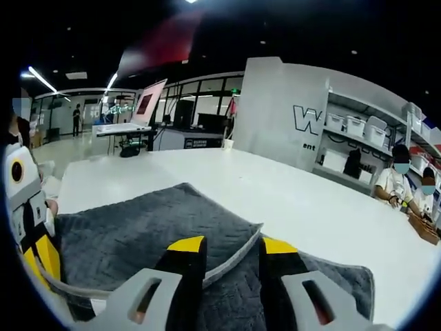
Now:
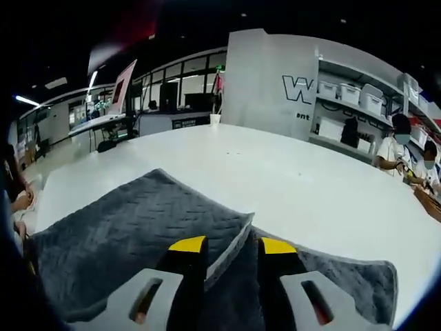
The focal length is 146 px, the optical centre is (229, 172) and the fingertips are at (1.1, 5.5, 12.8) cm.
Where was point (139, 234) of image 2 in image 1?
[176, 228]
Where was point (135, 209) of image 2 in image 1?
[170, 211]
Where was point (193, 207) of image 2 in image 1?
[217, 215]
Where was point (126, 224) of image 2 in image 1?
[164, 220]
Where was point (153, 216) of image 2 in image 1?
[186, 217]
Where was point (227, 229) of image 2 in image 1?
[241, 234]
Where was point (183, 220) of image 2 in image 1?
[211, 222]
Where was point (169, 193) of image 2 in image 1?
[197, 203]
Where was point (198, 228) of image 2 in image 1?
[221, 230]
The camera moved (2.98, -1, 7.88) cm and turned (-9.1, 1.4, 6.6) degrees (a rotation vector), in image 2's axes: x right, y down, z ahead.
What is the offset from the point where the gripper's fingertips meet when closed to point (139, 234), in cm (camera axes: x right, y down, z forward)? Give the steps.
In image 1: (176, 228)
Lens distortion: too large to triangulate
Depth ~ 14.2 cm
Right of the camera ~ -11.0 cm
Down from the camera ~ 7.6 cm
Offset = (right, down, depth) - fingertips = (-11.0, 7.6, 14.2) - (1.1, 5.5, 12.8) = (-12.1, 2.1, 1.4) cm
Between the fingers? no
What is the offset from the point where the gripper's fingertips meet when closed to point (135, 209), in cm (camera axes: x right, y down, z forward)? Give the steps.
In image 1: (170, 211)
Lens distortion: too large to triangulate
Depth ~ 17.7 cm
Right of the camera ~ -13.8 cm
Down from the camera ~ 5.5 cm
Offset = (right, down, depth) - fingertips = (-13.8, 5.5, 17.7) - (1.1, 5.5, 12.8) = (-14.9, 0.0, 4.9) cm
Between the fingers? no
